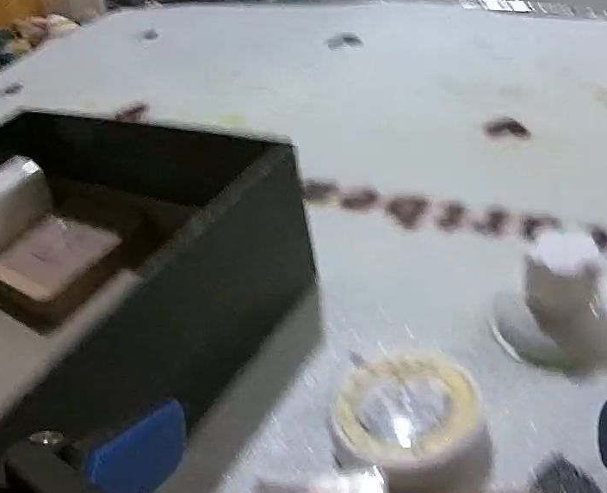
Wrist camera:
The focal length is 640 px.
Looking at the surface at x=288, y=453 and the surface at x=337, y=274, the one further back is the surface at x=337, y=274.
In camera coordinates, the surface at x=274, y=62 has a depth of 52.9 cm.
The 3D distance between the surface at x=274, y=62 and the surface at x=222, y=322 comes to 35.2 cm.
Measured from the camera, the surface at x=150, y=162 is 30.1 cm away.
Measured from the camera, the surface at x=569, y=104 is 39.1 cm away.
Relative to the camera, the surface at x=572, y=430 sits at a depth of 19.6 cm.
